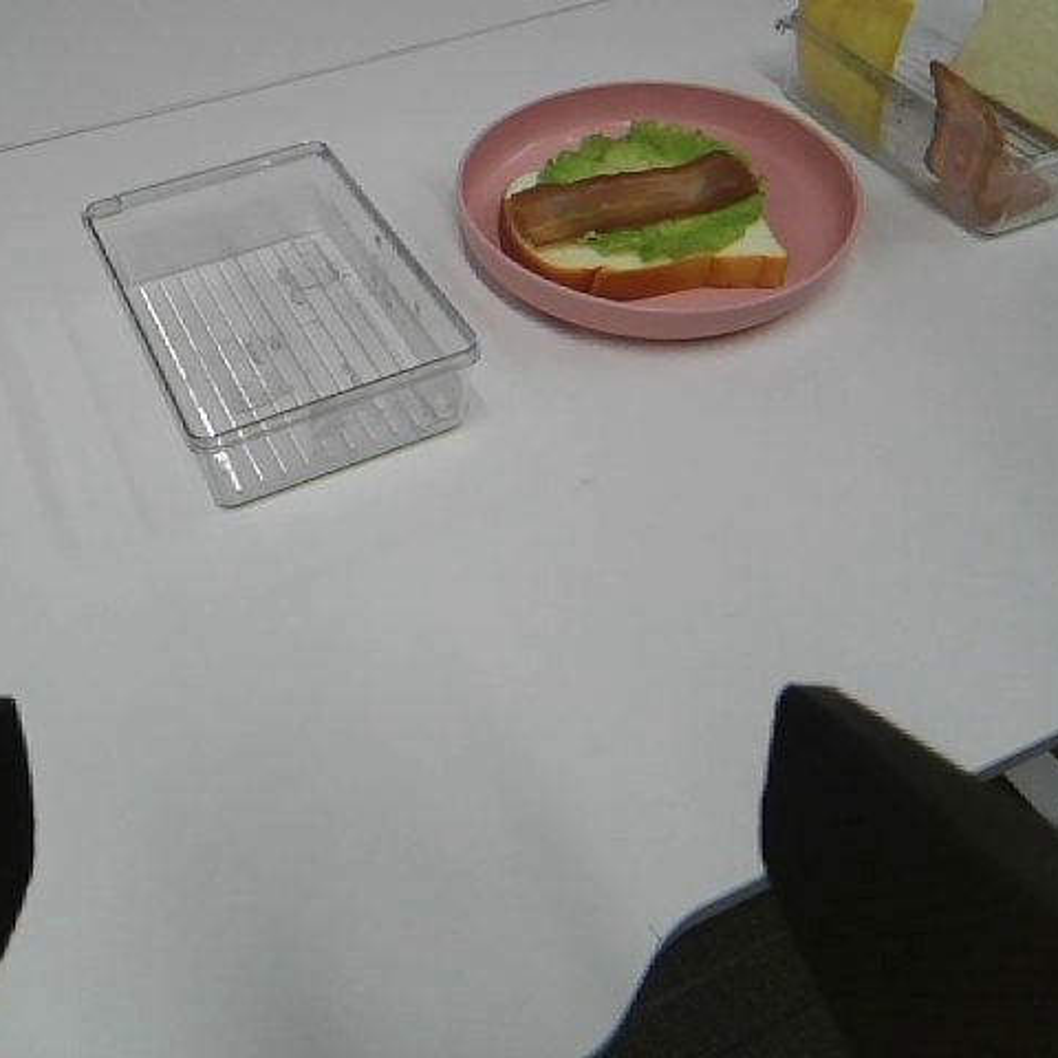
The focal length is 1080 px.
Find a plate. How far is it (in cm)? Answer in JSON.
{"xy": [812, 188], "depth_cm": 58.6}
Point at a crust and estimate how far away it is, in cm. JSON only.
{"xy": [622, 285], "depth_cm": 54.3}
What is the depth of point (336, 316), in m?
0.558
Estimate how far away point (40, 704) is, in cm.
41.1
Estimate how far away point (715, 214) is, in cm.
55.8
